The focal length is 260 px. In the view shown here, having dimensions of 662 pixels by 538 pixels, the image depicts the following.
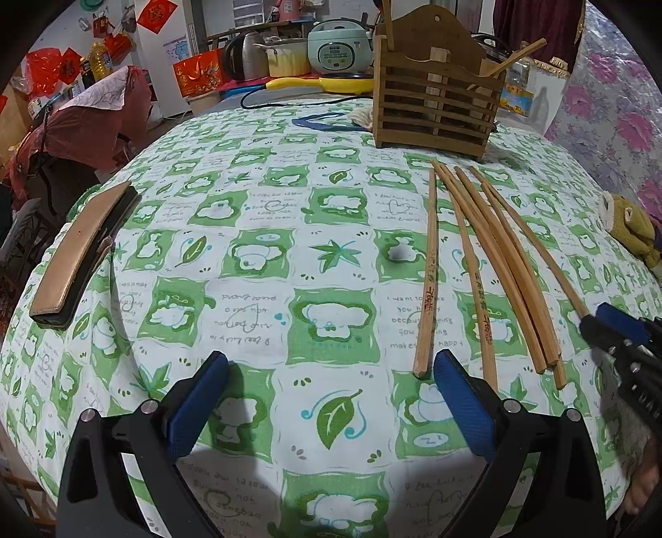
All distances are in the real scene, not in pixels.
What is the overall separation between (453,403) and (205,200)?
22.7 centimetres

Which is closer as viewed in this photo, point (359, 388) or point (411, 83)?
point (359, 388)

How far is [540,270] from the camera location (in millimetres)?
149

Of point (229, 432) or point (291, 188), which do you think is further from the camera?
point (291, 188)

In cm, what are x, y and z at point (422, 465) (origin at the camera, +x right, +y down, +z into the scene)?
(3.8, 7.7, 8.1)

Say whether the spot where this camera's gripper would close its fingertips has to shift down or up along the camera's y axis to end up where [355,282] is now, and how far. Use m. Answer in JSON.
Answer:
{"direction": "up", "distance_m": 0.034}

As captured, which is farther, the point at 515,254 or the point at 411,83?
the point at 411,83

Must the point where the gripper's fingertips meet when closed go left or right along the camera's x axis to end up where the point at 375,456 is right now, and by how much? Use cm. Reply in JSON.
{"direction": "right", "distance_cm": 1.8}

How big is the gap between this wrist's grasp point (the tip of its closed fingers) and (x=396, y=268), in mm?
60

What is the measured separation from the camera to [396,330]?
0.123 meters

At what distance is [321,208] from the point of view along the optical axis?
183 mm

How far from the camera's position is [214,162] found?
24.2 centimetres

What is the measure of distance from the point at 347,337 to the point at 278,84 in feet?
2.016

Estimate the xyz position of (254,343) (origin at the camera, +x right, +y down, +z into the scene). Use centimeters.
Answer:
(-3.8, 3.0, 11.8)

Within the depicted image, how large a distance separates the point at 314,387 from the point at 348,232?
0.102 meters

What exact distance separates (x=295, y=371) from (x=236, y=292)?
5.7 centimetres

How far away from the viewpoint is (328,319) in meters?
0.127

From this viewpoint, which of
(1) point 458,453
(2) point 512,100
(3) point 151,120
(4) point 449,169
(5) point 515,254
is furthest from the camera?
(3) point 151,120

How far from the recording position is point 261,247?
6.19 inches

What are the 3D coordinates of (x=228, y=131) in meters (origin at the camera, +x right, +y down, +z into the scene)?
(-0.155, -0.223, 0.309)

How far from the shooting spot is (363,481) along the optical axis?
78mm

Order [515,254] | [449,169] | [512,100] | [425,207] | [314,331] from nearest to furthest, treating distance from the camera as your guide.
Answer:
[314,331] < [515,254] < [425,207] < [449,169] < [512,100]

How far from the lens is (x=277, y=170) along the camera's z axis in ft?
0.721

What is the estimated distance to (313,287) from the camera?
14.0cm

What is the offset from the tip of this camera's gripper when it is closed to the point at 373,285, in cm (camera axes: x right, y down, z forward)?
(2.3, -3.3, 1.0)

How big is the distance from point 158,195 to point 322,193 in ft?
0.567

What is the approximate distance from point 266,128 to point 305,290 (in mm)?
280
